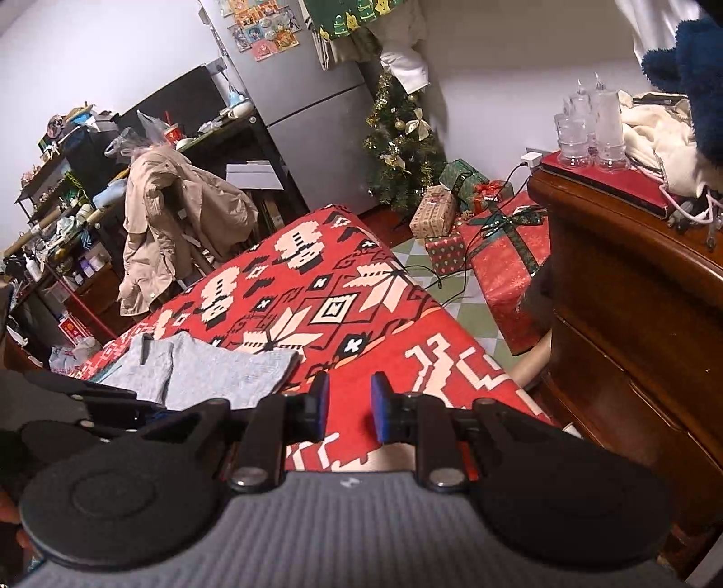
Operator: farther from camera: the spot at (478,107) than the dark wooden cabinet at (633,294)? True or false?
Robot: true
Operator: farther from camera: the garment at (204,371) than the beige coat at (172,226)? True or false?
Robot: false
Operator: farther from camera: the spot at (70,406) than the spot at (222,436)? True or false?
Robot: true
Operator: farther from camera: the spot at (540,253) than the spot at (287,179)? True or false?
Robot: false
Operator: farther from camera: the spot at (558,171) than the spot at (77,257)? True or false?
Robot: false
